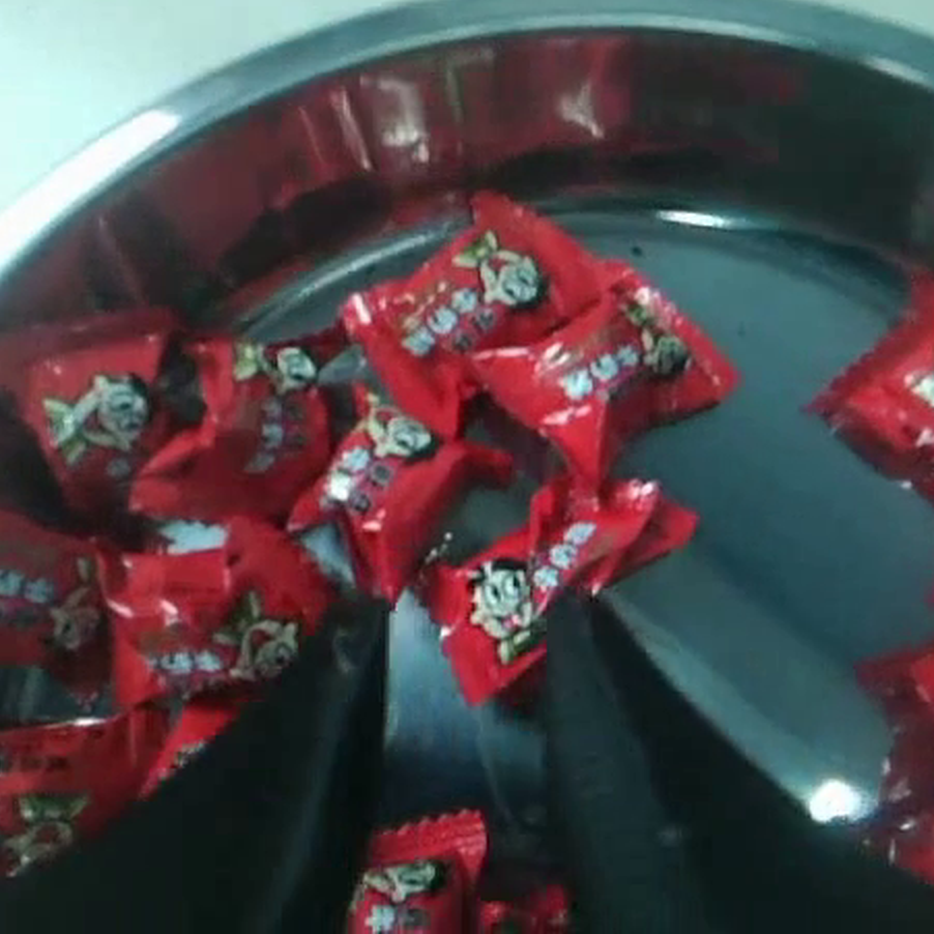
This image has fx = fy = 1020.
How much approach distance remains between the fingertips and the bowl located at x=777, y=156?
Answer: 0.07m.
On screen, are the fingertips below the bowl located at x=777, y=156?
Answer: Yes.
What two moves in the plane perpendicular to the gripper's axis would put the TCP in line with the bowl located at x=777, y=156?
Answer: Right: 0.05m, up: 0.05m.
